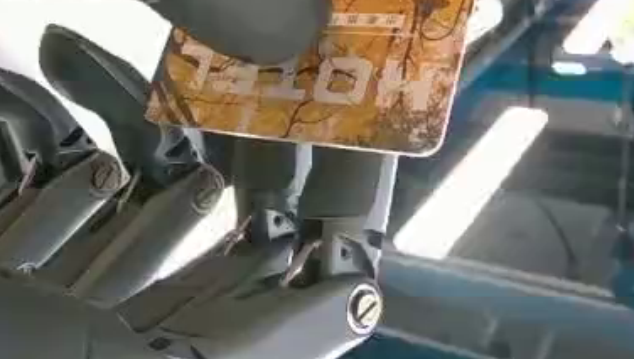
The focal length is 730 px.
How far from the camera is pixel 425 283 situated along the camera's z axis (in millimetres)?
2533

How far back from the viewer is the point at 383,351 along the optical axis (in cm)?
230.7

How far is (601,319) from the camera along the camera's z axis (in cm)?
222.7

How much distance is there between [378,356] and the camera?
2.326 meters

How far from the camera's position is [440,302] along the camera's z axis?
2.532 m

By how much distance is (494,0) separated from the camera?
14.650ft

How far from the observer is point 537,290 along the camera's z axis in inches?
91.39

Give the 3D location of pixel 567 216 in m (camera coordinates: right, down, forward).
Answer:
(1.019, 0.148, 2.970)

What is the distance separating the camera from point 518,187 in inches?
124.94

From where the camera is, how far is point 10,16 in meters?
3.011
